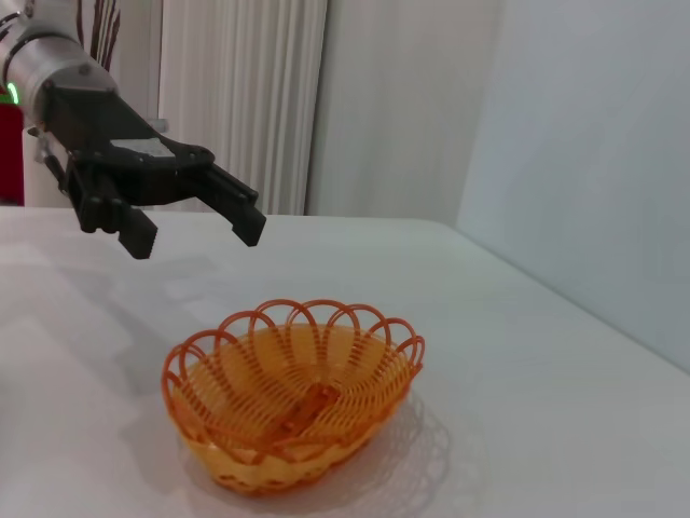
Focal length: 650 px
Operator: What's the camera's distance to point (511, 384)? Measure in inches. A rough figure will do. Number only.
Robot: 19
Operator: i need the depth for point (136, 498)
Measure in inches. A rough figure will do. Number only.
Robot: 12
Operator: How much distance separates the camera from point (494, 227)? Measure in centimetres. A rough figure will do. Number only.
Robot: 79
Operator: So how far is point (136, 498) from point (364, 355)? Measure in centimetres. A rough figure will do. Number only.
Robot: 16
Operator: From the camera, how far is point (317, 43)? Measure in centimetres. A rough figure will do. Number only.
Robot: 147
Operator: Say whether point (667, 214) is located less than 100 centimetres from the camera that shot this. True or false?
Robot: true
